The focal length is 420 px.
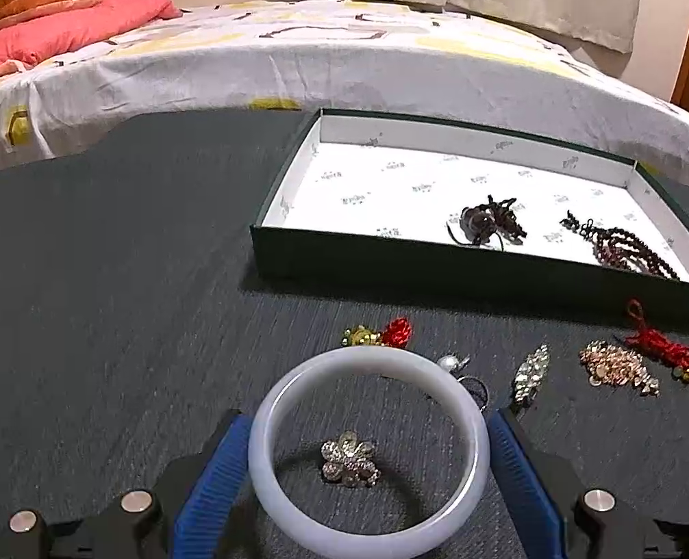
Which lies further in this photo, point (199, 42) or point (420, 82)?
point (199, 42)

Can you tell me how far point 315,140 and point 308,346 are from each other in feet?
0.756

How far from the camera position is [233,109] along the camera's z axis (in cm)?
54.4

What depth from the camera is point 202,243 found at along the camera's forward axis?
10.34 inches

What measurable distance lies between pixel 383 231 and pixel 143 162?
0.249m

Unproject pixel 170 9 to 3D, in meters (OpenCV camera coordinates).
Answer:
(-0.687, -1.060, 1.299)

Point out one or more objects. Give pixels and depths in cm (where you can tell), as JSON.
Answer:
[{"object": "white jade bangle", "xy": [303, 527]}, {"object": "dark beaded bracelet", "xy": [618, 246]}, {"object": "dark charm", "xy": [488, 220], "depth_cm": 27.0}, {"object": "green jewelry tray", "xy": [440, 274], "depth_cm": 21.8}, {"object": "small silver flower brooch", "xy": [349, 460], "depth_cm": 14.7}]

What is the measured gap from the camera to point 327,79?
54.6 centimetres

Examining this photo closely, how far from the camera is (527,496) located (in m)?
0.074

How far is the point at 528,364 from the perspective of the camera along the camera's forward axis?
0.188 m

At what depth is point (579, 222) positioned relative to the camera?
303 mm

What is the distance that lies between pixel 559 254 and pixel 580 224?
4.8 centimetres

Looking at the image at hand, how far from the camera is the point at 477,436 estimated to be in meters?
0.107

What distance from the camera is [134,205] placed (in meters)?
0.301

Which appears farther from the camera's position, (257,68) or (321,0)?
(321,0)

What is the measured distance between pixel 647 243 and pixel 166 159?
1.438 feet

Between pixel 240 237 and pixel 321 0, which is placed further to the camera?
pixel 321 0

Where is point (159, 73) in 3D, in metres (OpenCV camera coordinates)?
(-0.297, -0.331, 0.570)
